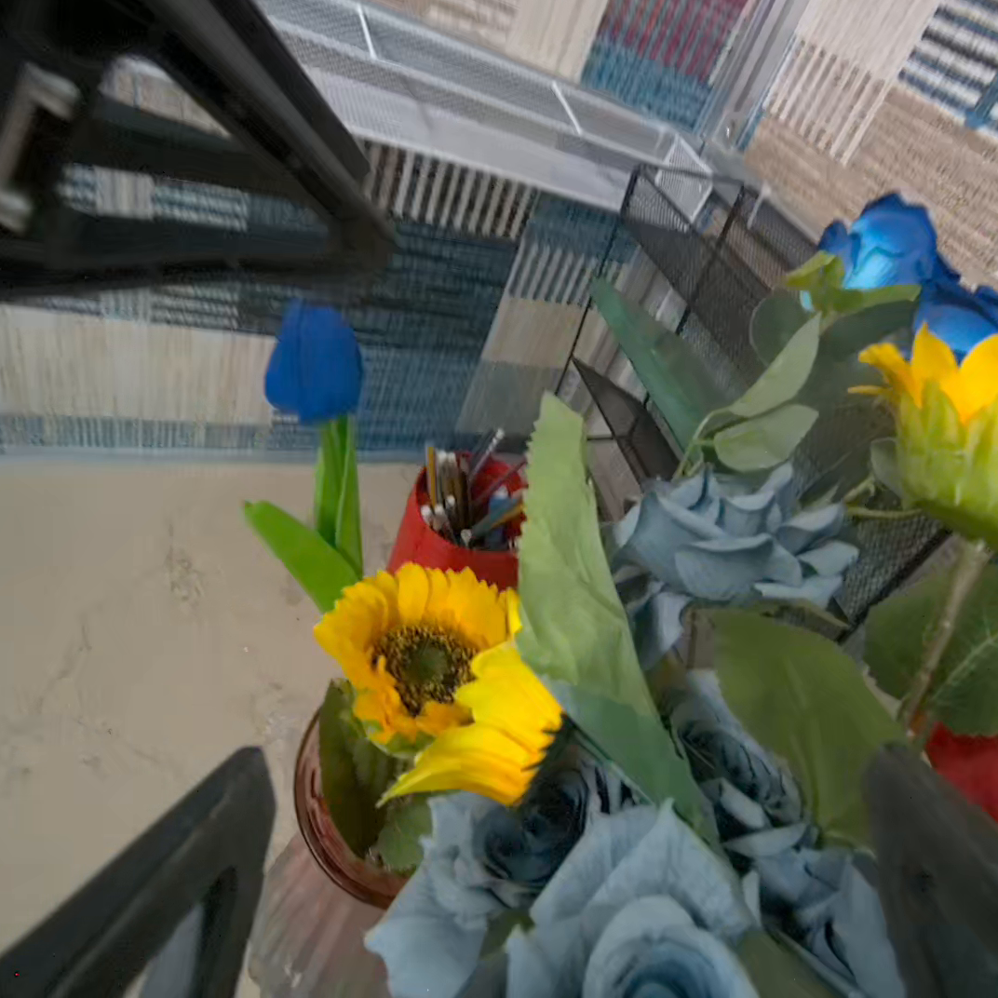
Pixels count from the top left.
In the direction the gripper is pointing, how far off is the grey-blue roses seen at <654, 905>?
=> 1.2 centimetres
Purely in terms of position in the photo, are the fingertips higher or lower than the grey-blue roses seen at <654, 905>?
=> higher
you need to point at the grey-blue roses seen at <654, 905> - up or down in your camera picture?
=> down
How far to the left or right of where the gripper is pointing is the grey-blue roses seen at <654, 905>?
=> right 1.6 centimetres
